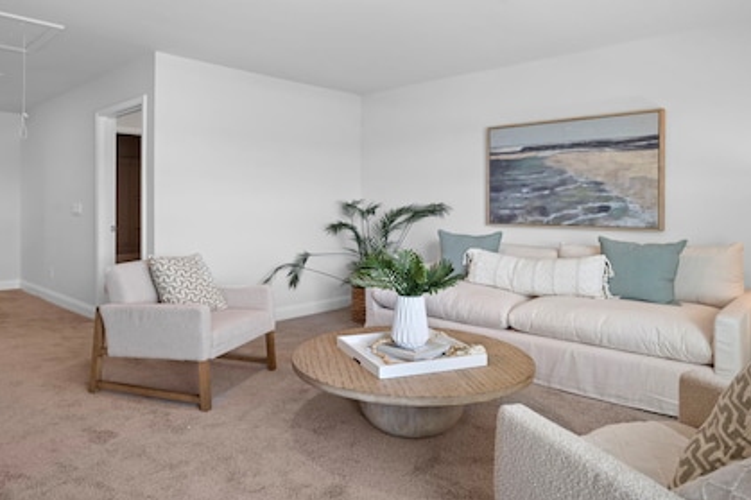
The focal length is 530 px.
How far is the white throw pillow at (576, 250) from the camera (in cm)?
372.1
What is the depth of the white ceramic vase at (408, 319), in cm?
231.4
